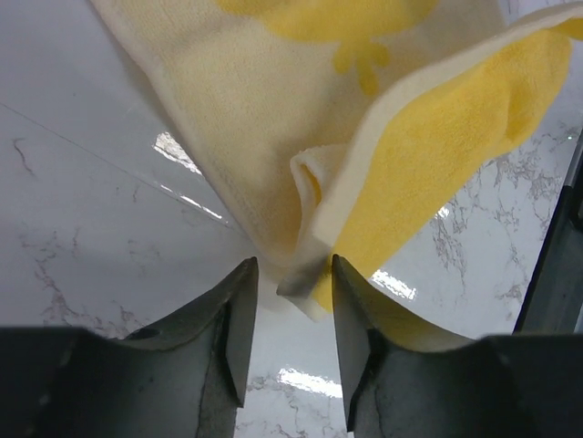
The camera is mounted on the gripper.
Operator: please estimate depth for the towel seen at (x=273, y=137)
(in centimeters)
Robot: 16.4 cm.
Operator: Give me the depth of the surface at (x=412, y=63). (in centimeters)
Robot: 20.3 cm.
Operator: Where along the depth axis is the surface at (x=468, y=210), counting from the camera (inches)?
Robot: 10.3 in.
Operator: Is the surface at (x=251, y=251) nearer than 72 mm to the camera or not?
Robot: No.
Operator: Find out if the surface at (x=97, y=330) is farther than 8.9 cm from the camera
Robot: Yes.
